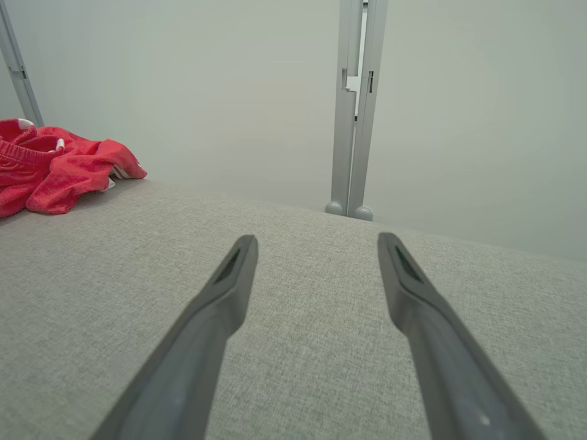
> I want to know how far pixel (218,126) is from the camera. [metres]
Roughly 0.706m.
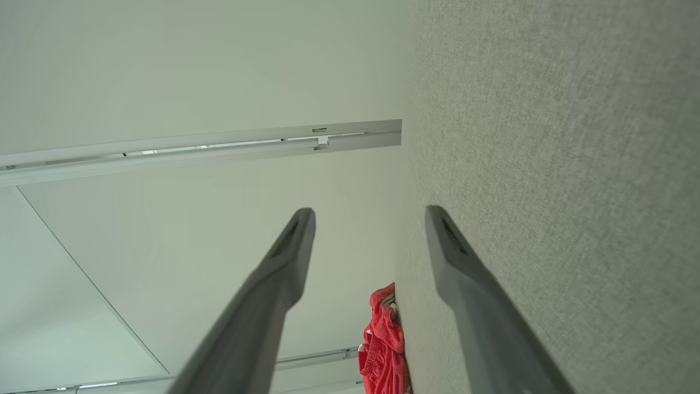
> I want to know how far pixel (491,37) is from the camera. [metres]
Roughly 0.175m.
